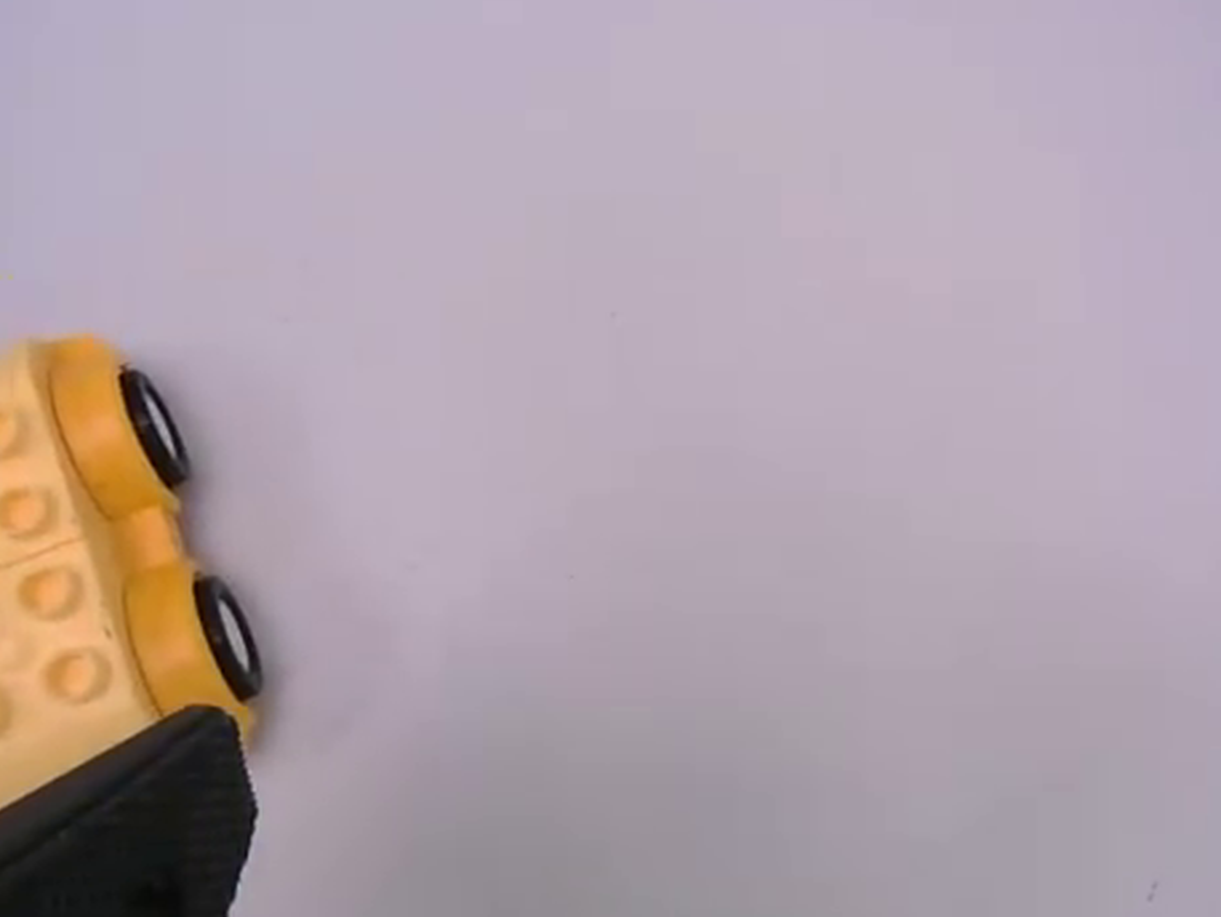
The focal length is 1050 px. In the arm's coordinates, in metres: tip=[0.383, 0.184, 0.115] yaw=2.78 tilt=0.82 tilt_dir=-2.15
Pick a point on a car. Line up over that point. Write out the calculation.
Car: at (54, 617)
Spot straight below the gripper: (597, 751)
Error right in the picture ≈ -0.101 m
Error up in the picture ≈ 0.023 m
Picture right, in the arm's axes = (cos(yaw), sin(yaw)) = (cos(2.78), sin(2.78)) = (-0.935, 0.354)
Picture up, in the arm's axes = (-sin(yaw), cos(yaw)) = (-0.354, -0.935)
Move = error right × picture right + error up × picture up = -0.101 × (-0.935, 0.354) + 0.023 × (-0.354, -0.935) = (0.086, -0.057) m
Target = tip + move = (0.383, 0.184) + (0.086, -0.057) = (0.469, 0.127) m
Length of the move = √(0.086² + (-0.057)²) = 0.103 m
Already lined up (within 0.02 m)? 0.103 ≥ 0.02, so no
